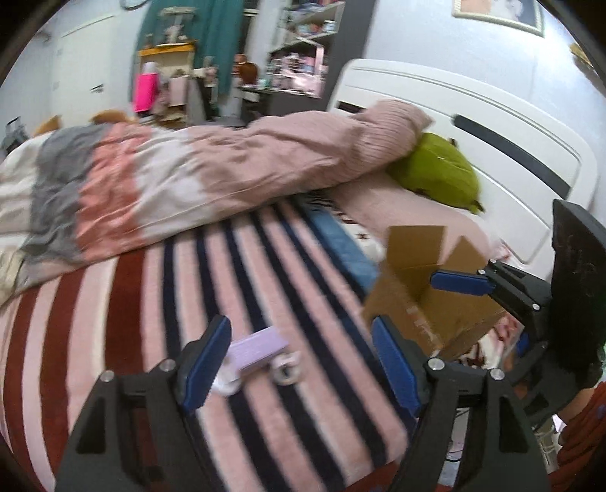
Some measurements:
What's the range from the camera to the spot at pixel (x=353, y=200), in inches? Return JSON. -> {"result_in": 25.1}
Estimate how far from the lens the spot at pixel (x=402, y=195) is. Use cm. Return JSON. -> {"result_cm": 65.4}
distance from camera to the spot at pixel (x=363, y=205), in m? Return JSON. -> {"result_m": 0.614}
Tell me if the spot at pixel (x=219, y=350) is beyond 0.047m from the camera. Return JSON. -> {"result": true}
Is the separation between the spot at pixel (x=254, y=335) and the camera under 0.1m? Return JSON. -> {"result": false}
